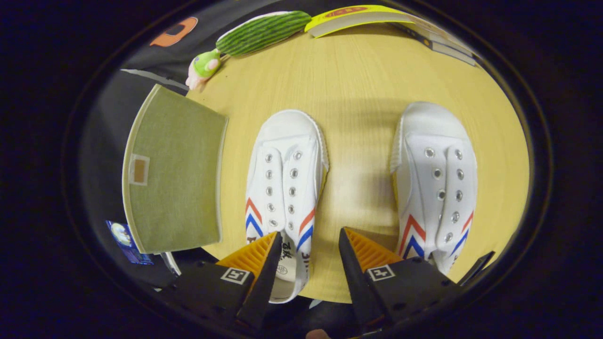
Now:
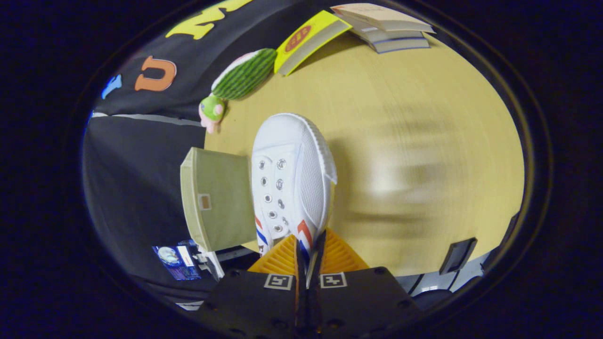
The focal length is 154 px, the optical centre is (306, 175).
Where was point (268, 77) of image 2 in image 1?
[293, 36]
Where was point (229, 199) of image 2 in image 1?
[180, 173]
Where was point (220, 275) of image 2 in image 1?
[171, 265]
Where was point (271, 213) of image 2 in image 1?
moved
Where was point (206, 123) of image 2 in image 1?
[191, 79]
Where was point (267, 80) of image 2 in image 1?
[289, 39]
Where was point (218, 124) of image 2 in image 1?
[204, 82]
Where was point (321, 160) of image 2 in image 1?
moved
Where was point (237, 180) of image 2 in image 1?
[200, 146]
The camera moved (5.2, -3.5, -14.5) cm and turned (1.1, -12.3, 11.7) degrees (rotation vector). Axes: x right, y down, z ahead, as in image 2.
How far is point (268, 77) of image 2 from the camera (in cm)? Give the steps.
In image 1: (293, 36)
Lens distortion: too large to triangulate
Depth: about 42.6 cm
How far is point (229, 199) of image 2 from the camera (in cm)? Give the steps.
In image 1: (180, 173)
Lens distortion: too large to triangulate
Depth: about 35.5 cm
